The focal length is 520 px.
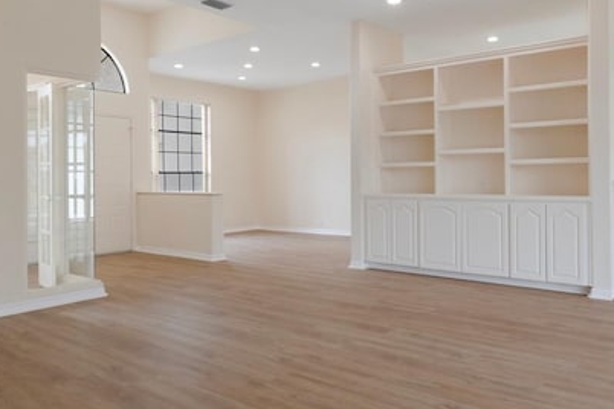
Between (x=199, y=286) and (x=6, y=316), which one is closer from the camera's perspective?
(x=6, y=316)

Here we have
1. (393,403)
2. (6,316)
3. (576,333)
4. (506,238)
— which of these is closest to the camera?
(393,403)

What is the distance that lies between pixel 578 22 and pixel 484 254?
3407 mm

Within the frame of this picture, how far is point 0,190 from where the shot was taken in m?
4.52

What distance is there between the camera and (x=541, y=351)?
3.35 m

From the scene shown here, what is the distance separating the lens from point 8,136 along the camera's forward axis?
4.55m

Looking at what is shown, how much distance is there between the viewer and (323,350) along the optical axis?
11.4 feet

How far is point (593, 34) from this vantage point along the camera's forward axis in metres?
4.69

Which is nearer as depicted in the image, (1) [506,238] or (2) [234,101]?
(1) [506,238]

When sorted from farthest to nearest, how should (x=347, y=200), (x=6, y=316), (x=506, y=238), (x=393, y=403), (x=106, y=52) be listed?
(x=347, y=200) → (x=106, y=52) → (x=506, y=238) → (x=6, y=316) → (x=393, y=403)

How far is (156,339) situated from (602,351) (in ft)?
9.95

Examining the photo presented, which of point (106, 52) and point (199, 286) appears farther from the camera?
point (106, 52)

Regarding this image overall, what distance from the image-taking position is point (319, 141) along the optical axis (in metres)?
10.7

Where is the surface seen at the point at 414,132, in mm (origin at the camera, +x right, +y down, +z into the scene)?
(1334, -900, 6269)

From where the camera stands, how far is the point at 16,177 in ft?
15.1

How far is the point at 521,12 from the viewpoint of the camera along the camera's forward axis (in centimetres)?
598

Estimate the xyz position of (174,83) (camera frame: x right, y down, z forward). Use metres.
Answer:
(-2.57, -2.39, 10.13)

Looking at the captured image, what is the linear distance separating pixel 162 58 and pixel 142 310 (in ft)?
17.5

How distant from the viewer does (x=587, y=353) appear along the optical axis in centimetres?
329

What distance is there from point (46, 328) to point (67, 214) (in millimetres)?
1436

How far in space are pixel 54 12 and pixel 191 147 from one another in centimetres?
590

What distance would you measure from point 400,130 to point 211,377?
4.62m

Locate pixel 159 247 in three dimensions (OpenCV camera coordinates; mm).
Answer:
(-2278, 662, 8219)
